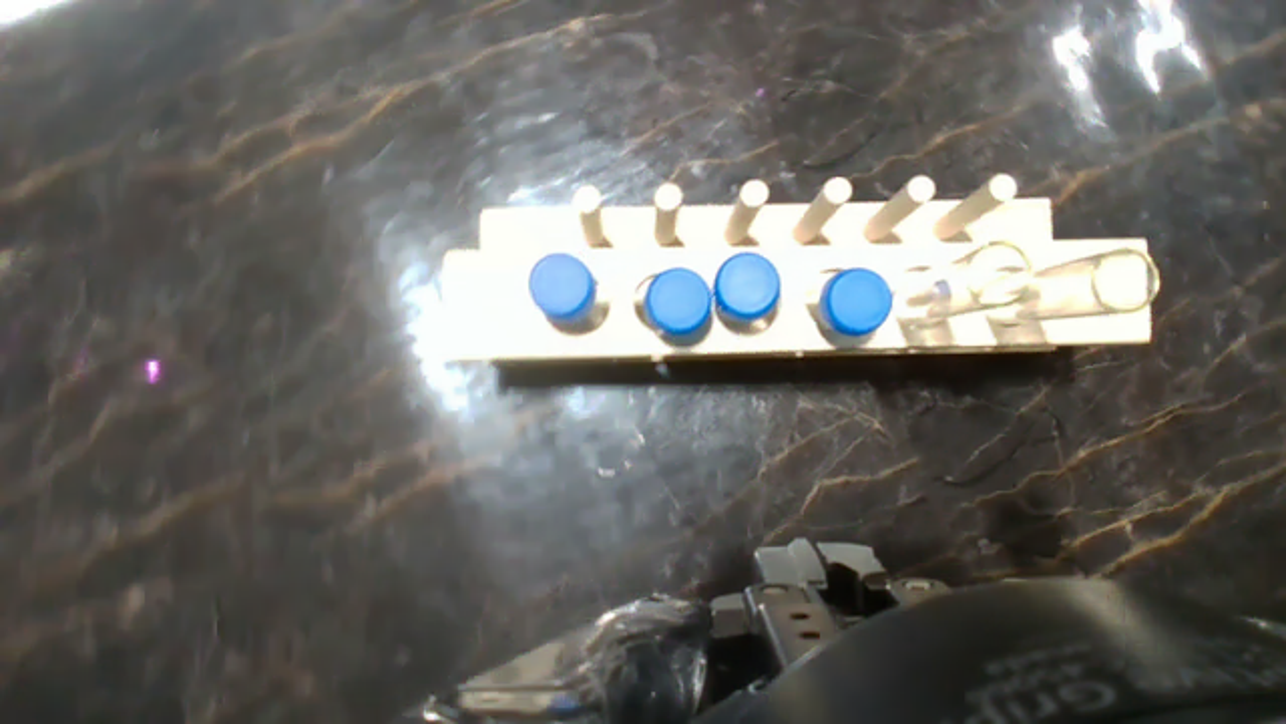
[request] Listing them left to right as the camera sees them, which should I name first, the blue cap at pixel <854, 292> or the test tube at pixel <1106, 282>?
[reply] the blue cap
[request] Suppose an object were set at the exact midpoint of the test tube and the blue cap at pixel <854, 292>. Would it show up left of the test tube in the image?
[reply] yes
